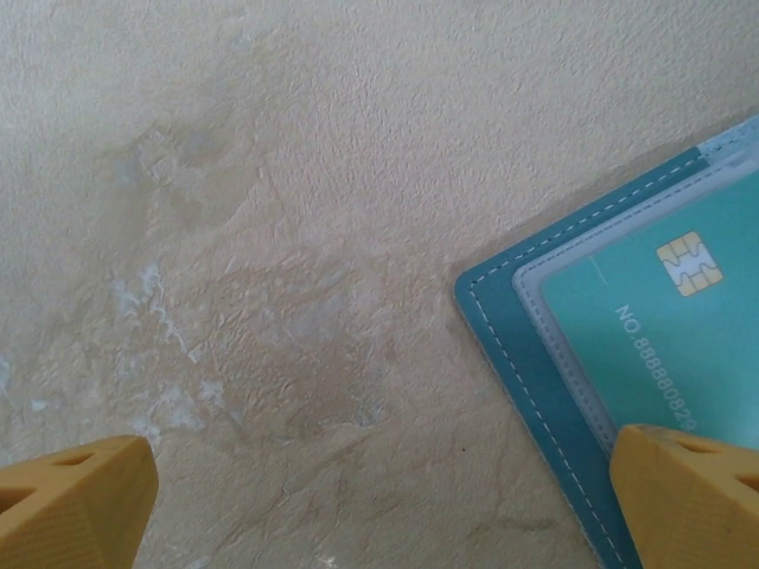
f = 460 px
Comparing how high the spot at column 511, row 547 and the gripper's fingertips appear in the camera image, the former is lower.
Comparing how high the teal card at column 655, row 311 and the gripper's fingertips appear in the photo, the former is higher.
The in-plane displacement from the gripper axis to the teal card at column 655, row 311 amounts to 2.2 in to the right and 1.0 in up.
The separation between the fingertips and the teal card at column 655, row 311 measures 2.5 in.
